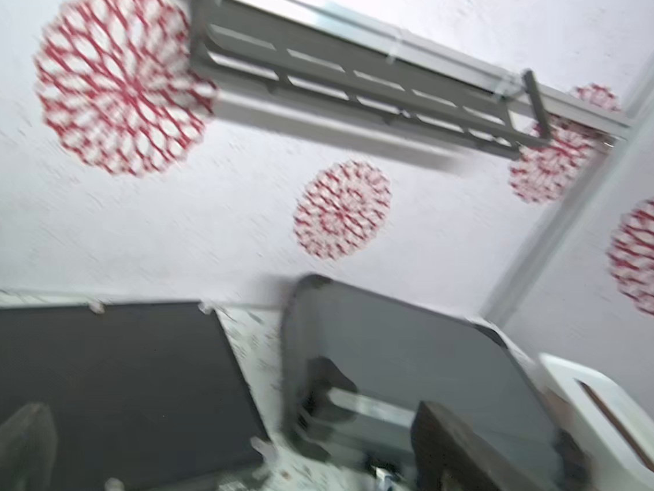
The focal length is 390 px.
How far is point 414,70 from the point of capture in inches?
18.30

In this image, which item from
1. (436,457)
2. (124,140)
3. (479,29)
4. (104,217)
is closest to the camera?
(436,457)

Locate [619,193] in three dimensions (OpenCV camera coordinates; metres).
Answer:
(0.516, -0.097, 0.834)

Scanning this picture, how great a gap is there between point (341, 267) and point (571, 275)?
1.591ft

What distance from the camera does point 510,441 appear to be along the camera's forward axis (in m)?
0.451

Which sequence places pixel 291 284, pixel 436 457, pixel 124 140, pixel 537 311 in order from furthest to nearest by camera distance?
pixel 537 311
pixel 291 284
pixel 124 140
pixel 436 457

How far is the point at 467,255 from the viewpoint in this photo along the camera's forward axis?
815mm

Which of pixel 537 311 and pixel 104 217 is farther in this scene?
pixel 537 311

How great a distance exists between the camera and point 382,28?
440mm

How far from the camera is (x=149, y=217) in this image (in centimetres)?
48.5

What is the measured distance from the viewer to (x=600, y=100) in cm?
73.5

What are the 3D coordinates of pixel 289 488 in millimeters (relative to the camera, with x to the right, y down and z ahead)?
(-42, 225, 412)

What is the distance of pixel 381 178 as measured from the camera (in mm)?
623

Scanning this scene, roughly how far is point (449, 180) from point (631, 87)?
1.128ft

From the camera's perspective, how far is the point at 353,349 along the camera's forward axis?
45.8 cm

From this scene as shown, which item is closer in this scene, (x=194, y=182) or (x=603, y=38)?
(x=194, y=182)

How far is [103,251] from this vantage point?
0.480 metres

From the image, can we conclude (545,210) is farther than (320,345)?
Yes

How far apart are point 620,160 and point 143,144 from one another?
82.8 centimetres

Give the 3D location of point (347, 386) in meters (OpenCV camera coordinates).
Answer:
(0.015, 0.130, 0.419)

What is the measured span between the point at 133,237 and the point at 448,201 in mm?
517

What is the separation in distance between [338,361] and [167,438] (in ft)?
0.609

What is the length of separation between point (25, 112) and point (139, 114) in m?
0.121
